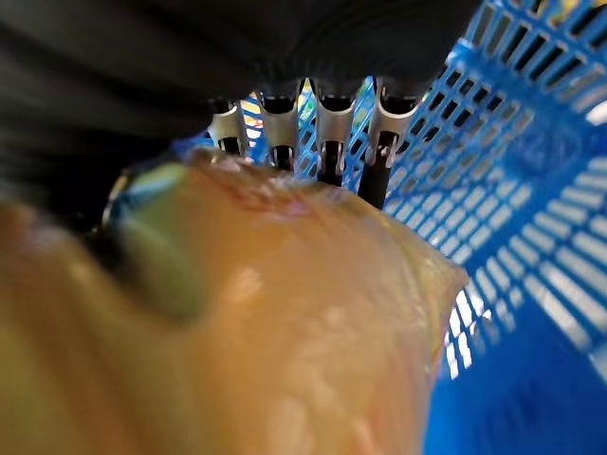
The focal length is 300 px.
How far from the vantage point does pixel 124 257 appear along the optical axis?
63mm

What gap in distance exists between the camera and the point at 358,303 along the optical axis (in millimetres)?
77

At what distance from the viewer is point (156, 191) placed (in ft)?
0.246

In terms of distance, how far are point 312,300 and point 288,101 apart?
0.086 metres

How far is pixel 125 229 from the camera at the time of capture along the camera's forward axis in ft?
0.213

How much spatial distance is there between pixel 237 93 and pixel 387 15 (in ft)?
0.122

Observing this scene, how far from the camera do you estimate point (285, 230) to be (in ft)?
0.255

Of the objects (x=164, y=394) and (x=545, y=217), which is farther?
(x=545, y=217)

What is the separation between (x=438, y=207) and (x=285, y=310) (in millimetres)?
274

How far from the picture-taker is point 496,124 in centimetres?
24.1

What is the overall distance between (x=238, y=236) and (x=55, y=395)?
43 millimetres

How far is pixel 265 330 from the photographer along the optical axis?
0.063 meters

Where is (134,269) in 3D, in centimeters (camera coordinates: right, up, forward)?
(-3.2, -0.6, 6.2)

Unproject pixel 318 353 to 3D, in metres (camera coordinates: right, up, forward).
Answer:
(0.006, -0.025, 0.066)

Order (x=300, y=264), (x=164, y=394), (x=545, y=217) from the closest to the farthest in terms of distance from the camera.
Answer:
(x=164, y=394), (x=300, y=264), (x=545, y=217)

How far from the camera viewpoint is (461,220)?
290 millimetres

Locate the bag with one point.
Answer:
(285, 313)

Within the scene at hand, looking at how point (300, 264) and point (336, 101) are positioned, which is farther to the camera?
point (336, 101)
